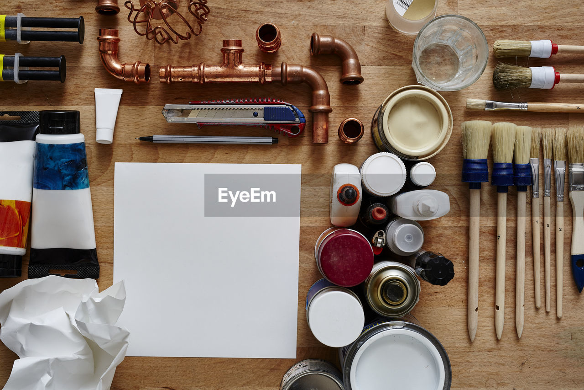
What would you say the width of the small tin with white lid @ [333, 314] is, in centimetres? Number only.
7.3
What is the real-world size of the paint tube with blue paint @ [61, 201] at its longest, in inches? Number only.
7.5
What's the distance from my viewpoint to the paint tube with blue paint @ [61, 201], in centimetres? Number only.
49.3
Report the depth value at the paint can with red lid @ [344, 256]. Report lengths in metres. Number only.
0.452
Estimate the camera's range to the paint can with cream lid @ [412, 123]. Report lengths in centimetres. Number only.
48.0
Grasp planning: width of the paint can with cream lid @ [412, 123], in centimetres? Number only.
9.2
